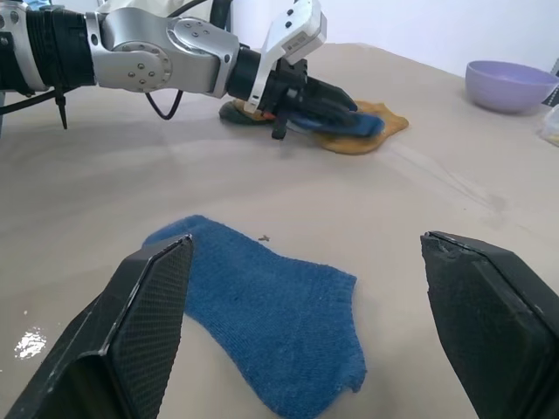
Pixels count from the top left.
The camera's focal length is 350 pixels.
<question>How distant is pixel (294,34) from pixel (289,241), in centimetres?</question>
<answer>The distance is about 17 centimetres.</answer>
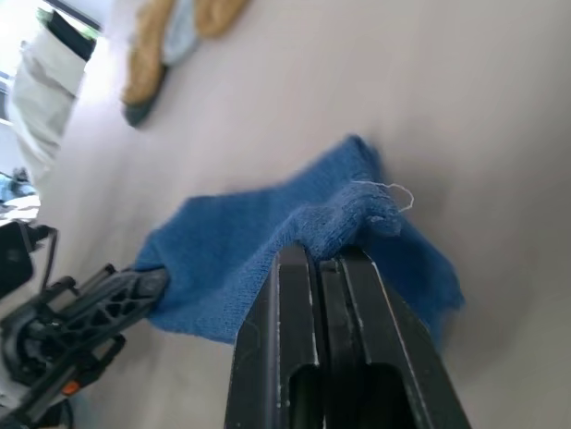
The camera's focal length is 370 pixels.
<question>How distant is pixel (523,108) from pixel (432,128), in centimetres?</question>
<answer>The distance is about 3 centimetres.</answer>
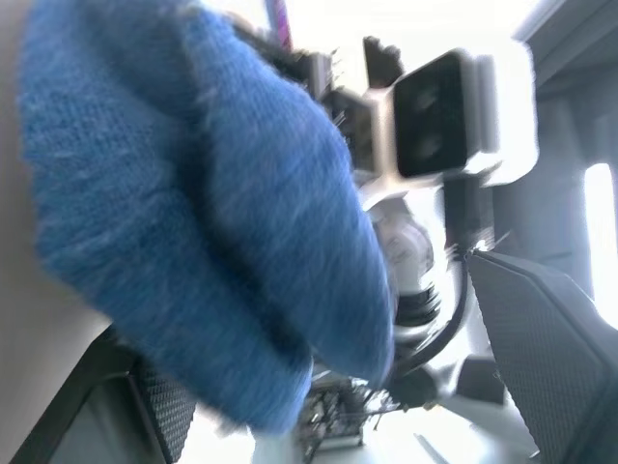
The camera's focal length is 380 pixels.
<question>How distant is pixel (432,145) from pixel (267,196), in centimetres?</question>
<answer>The distance is about 9 centimetres.</answer>
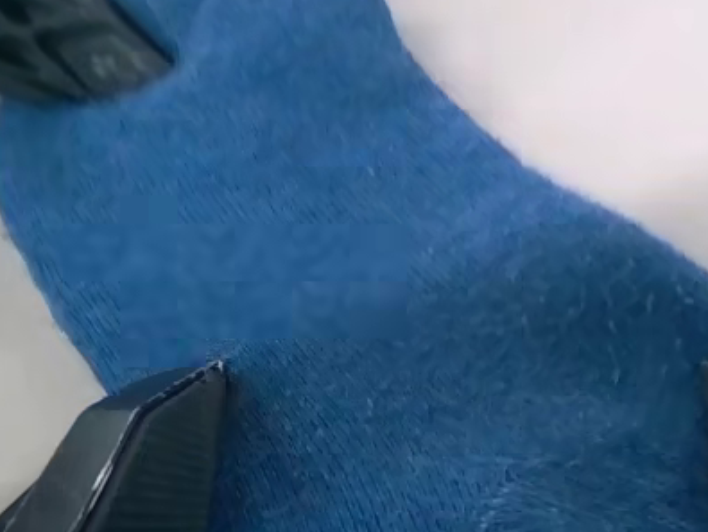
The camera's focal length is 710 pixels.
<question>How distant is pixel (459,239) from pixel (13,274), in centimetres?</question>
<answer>The distance is about 8 centimetres.</answer>
